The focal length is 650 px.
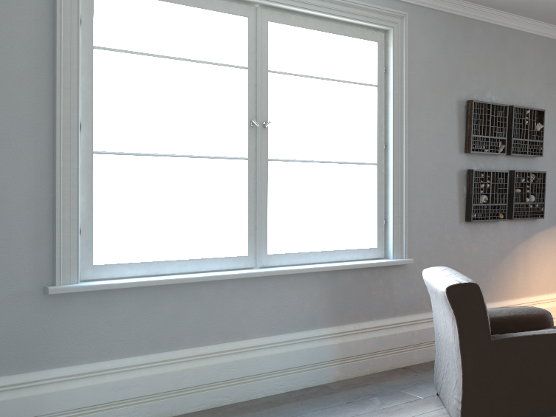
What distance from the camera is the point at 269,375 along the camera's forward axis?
160 inches

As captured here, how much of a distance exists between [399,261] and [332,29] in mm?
1687

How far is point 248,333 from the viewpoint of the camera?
4.00 metres

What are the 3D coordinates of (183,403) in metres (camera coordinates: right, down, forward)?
(-0.53, 1.10, 3.69)

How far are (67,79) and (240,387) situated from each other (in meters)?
2.02

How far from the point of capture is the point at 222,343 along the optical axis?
388cm

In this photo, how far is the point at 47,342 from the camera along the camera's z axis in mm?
3255

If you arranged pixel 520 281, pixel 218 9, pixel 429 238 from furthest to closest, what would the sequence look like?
pixel 520 281 → pixel 429 238 → pixel 218 9

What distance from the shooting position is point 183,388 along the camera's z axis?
12.1 feet

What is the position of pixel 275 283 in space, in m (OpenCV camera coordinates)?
(-0.02, 0.47, 4.12)

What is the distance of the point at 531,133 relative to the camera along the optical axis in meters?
5.68

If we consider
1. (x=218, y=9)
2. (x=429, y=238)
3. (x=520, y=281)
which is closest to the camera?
(x=218, y=9)

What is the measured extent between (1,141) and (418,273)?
3105mm

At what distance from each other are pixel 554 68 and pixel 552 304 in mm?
2123

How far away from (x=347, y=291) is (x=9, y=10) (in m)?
2.72

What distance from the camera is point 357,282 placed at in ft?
14.9

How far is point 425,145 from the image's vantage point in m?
4.96

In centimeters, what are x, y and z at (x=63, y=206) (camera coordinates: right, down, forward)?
(-109, -1, 327)

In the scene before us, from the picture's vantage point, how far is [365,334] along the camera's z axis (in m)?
4.57

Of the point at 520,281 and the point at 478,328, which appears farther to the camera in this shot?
the point at 520,281

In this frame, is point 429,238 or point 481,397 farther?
point 429,238

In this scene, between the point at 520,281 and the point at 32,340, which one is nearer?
the point at 32,340

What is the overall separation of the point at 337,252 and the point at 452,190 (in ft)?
4.07
